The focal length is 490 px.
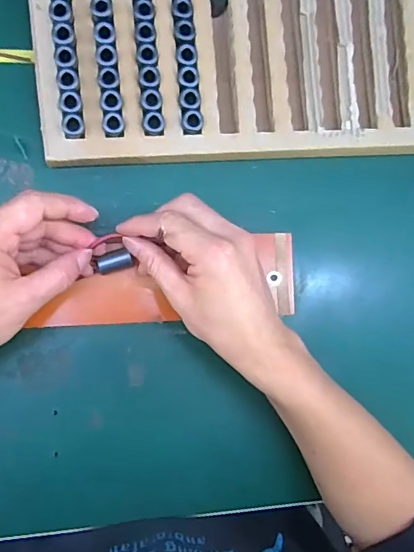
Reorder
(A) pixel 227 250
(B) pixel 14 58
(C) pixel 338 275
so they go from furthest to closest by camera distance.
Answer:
1. (C) pixel 338 275
2. (B) pixel 14 58
3. (A) pixel 227 250

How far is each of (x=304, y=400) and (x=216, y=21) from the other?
319 mm

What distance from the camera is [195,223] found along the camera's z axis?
33.9cm

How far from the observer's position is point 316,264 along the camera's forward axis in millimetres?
443

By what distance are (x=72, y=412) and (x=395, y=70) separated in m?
0.41

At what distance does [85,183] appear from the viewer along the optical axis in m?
0.41

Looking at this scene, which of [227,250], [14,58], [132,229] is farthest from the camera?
[14,58]

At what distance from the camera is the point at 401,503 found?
14.18 inches

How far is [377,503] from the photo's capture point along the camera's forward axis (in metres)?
0.36

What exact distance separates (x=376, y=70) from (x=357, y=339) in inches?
9.27

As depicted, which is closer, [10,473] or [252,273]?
[252,273]

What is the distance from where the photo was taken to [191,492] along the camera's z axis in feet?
1.35

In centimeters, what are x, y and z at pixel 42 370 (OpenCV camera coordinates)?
(-13.7, 7.9, 39.7)

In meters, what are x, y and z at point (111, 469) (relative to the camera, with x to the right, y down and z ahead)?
(-0.081, 0.166, 0.404)

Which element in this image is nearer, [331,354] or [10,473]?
[10,473]

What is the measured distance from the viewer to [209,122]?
0.41m

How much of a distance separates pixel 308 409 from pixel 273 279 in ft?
0.39

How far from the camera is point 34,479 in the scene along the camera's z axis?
0.39 metres

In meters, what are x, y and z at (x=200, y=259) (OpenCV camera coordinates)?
(-0.005, -0.010, 0.329)

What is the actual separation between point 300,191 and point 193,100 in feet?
0.39

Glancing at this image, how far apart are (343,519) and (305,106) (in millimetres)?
346

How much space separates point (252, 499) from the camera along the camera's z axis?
411 millimetres

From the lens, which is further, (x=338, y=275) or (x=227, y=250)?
(x=338, y=275)
